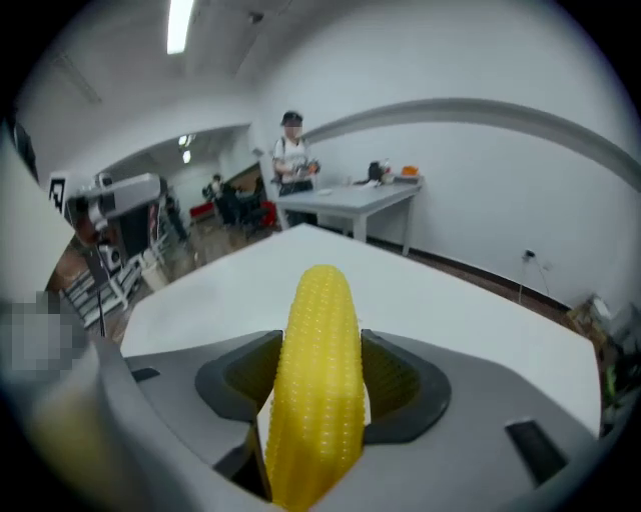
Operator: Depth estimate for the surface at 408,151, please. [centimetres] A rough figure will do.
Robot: 111 centimetres
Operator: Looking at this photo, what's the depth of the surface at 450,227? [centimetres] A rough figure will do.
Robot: 114 centimetres
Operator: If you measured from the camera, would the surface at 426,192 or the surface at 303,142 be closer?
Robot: The surface at 426,192
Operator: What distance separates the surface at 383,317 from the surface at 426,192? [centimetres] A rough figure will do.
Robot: 147 centimetres
